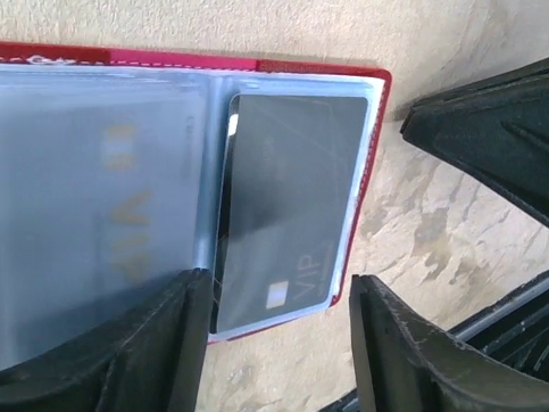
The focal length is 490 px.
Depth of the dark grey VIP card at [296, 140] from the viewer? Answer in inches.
~6.4 inches

